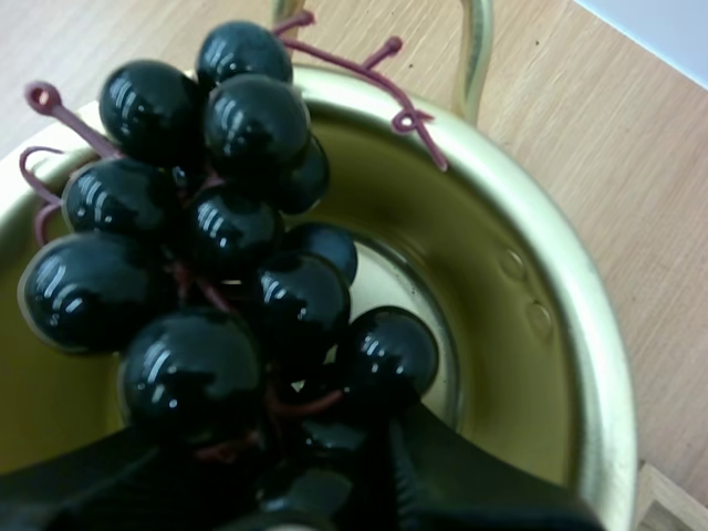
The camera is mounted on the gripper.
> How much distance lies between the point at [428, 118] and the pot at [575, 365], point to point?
About 6.5cm apart.
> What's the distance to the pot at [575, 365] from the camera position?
About 9.4cm from the camera.
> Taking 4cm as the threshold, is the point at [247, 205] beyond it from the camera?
yep
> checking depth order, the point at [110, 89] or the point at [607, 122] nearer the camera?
That would be the point at [110, 89].
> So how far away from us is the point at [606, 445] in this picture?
Around 8.8cm.
